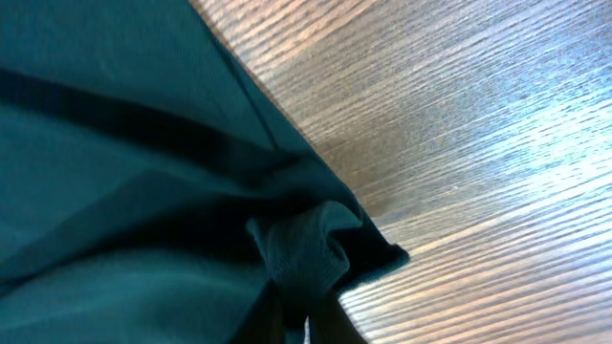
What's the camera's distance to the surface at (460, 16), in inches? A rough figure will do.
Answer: roughly 5 inches
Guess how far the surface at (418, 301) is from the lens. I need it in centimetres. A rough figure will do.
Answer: roughly 19 centimetres
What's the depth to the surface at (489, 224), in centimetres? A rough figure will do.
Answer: roughly 16 centimetres
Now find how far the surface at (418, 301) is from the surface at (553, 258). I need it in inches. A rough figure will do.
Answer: roughly 3 inches
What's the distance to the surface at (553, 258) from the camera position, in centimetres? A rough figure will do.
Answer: roughly 17 centimetres
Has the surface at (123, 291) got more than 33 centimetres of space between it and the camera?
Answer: nope
